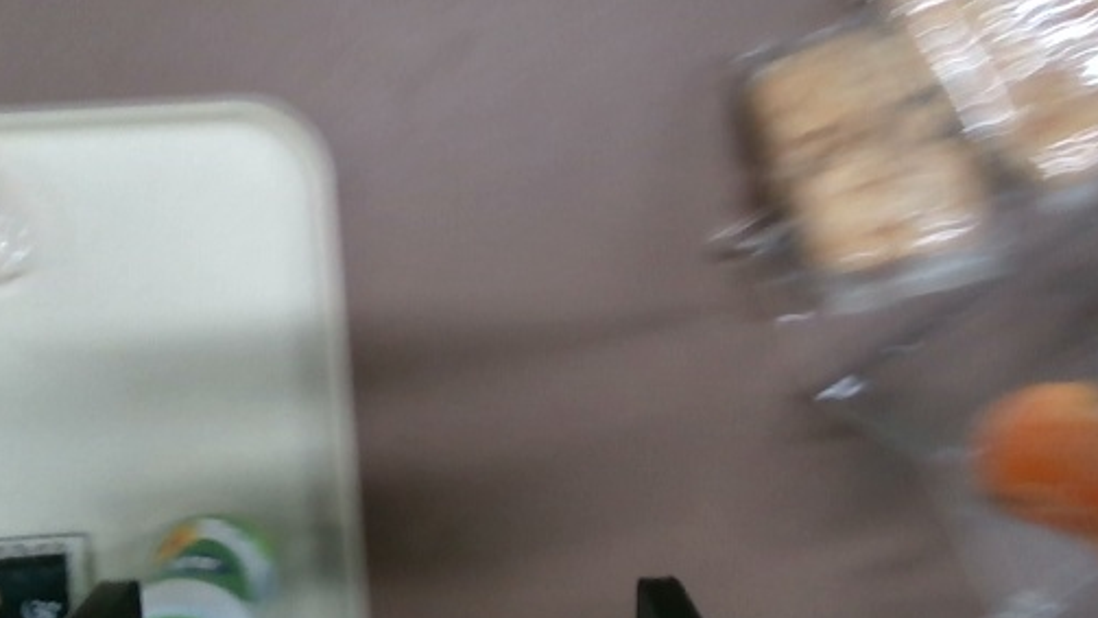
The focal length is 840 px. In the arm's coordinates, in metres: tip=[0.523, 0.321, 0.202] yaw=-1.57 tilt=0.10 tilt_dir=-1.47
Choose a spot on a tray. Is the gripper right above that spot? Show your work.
Tray: pixel (123, 389)
Where the gripper would land: (381, 369)
Offset right in the picture ≈ -0.105 m
Offset up in the picture ≈ -0.004 m
Picture right, in the arm's axes = (cos(yaw), sin(yaw)) = (cos(-1.57), sin(-1.57)) = (0.001, -1.000)
Picture up, in the arm's axes = (-sin(yaw), cos(yaw)) = (1.000, 0.001)
Move = offset right * picture right + offset up * picture up = -0.105 * (0.001, -1.000) + (-0.004) * (1.000, 0.001) = (-0.004, 0.105) m
Target = tip + move = (0.523, 0.321) + (-0.004, 0.105) = (0.519, 0.426) m
Distance to move = sqrt((-0.004)^2 + 0.105^2) = 0.105 m
Lined up (within 0.02 m)? 0.105 >= 0.02, so no
